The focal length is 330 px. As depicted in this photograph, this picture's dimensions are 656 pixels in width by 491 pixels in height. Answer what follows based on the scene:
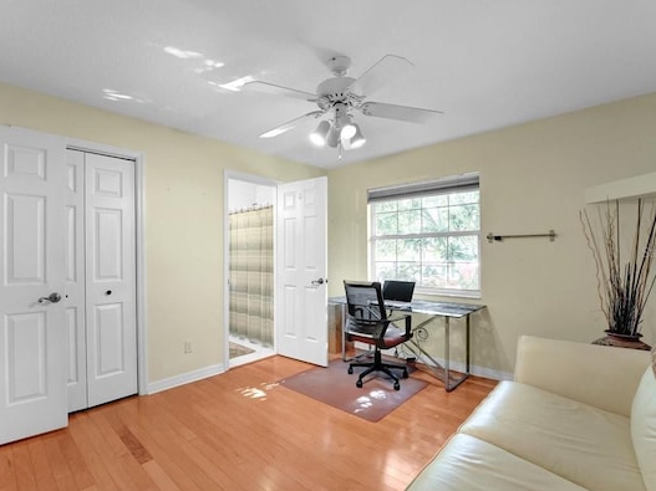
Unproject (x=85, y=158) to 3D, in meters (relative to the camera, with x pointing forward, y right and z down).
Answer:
(2.55, -1.99, -0.71)

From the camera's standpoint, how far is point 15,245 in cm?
206

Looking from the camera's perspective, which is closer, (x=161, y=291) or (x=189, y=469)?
(x=189, y=469)

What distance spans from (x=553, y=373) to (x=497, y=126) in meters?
2.29

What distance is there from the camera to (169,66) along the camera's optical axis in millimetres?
2042

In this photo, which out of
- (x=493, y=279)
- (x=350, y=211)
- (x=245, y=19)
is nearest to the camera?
(x=245, y=19)

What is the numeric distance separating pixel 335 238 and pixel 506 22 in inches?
122

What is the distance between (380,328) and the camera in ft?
9.62

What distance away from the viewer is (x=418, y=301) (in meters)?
3.76

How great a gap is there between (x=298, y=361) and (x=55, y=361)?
232cm

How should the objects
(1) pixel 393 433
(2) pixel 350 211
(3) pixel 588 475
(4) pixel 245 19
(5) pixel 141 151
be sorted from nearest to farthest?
(3) pixel 588 475
(4) pixel 245 19
(1) pixel 393 433
(5) pixel 141 151
(2) pixel 350 211

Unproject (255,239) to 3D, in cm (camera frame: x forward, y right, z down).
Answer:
(438, -100, -8)

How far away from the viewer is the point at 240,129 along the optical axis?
122 inches

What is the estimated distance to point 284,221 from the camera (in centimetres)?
399

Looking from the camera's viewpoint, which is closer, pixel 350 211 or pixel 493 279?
pixel 493 279

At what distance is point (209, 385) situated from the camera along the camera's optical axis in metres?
2.99

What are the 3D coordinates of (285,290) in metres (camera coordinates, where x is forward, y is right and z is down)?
(3.97, -0.53, 0.55)

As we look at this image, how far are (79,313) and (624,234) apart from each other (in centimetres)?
441

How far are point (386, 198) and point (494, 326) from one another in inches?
73.1

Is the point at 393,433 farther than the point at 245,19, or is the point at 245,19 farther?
the point at 393,433

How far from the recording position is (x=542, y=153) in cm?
310

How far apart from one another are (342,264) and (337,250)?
0.21 metres

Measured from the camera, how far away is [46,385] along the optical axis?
213cm
